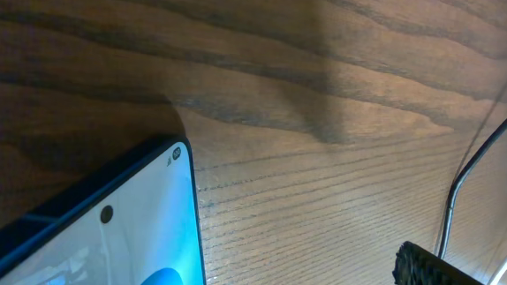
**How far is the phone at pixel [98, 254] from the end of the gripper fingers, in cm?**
The fingertips are 5.1 cm from the phone at pixel [98, 254].

